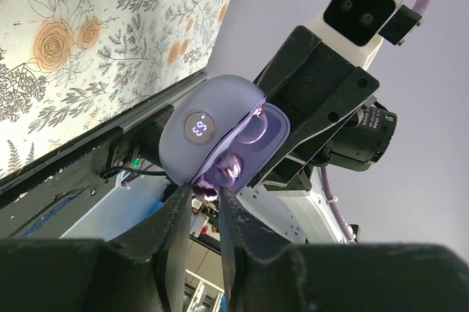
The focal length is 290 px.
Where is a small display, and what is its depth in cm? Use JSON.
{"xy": [200, 128], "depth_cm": 14.0}
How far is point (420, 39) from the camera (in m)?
0.569
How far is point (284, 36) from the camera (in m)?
0.646
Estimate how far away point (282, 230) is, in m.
0.479
